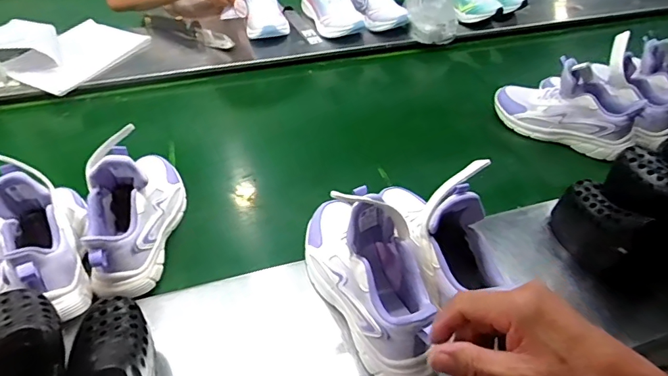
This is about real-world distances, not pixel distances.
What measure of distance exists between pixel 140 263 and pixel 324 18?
0.73m

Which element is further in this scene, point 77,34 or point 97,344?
point 77,34

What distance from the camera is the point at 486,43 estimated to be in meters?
1.18

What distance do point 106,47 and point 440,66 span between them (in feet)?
2.47

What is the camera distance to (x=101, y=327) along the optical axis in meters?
0.44

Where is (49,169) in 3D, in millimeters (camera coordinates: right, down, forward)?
(-591, -38, 960)

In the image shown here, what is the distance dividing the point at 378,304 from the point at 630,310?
344mm

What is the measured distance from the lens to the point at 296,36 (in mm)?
1071

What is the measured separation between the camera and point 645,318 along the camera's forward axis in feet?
1.89

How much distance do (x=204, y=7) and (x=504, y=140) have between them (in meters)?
0.94

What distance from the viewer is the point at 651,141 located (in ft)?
2.61

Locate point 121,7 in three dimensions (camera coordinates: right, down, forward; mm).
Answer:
(-572, -487, 1246)

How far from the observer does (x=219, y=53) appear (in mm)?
1046

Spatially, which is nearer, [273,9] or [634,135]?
[634,135]

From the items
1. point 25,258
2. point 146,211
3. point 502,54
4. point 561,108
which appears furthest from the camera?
point 502,54

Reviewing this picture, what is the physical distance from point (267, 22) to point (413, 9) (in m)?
0.35

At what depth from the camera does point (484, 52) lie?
116.9 centimetres

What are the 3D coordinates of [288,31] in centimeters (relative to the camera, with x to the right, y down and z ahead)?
(-10.5, -35.9, 106.3)

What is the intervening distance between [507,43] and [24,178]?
3.531ft

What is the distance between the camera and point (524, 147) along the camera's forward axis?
0.84 metres

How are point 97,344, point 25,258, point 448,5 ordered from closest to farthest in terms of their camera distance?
point 97,344
point 25,258
point 448,5

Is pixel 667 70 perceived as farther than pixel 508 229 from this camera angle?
Yes

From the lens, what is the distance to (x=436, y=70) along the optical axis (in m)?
1.10
